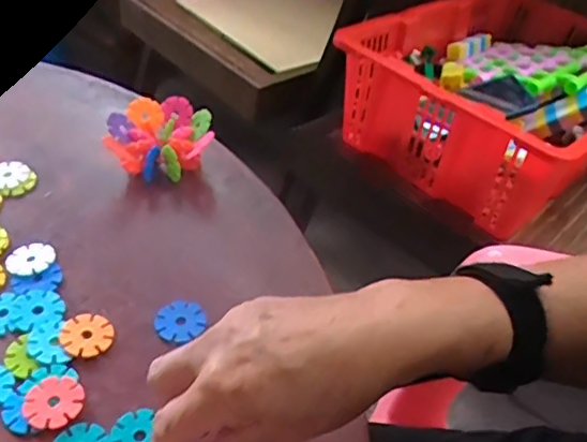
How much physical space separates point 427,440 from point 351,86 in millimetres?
523

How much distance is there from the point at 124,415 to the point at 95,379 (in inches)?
1.33

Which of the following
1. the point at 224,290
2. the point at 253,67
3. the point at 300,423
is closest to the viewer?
the point at 300,423

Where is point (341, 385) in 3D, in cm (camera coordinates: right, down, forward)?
(2.1, 7.1, 26.9)

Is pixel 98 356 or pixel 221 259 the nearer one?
pixel 98 356

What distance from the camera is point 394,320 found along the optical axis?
0.912 ft

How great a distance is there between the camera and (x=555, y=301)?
0.296 meters

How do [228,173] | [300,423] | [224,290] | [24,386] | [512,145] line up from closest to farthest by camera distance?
[300,423]
[24,386]
[224,290]
[228,173]
[512,145]

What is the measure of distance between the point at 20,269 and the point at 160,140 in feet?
0.480

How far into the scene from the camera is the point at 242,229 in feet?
1.525

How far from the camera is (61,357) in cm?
37.3

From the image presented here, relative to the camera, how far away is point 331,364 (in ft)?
0.877

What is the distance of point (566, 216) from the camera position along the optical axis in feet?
2.692

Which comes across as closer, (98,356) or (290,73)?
(98,356)

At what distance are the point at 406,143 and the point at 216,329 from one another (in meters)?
0.565

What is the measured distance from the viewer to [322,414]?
0.271 metres

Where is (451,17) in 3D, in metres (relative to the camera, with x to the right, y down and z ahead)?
(0.232, -0.298, 0.913)

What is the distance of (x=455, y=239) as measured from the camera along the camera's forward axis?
76.5cm

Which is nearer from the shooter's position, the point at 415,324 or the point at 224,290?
the point at 415,324

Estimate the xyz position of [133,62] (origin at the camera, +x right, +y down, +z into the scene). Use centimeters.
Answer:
(-32.4, -32.0, 126.2)

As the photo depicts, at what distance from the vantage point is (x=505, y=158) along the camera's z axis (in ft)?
2.358

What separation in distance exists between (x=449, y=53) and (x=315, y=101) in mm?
221

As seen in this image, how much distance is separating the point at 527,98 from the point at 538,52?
17.1 cm
